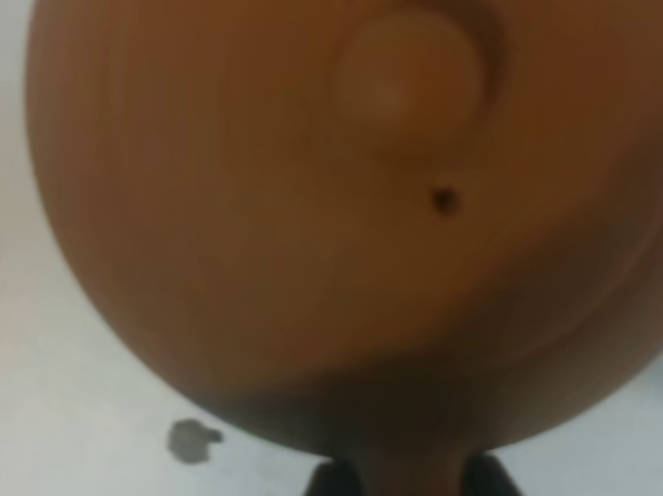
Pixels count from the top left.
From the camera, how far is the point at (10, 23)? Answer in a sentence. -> I'd say 0.187 meters.
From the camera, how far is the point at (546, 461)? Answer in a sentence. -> I'd say 0.188 meters.
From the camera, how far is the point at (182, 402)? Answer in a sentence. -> I'd say 0.194 meters.
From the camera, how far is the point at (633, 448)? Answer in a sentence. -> I'd say 0.186 meters.
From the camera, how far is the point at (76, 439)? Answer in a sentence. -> I'd say 0.196 meters.
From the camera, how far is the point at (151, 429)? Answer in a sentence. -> I'd say 0.195 meters.
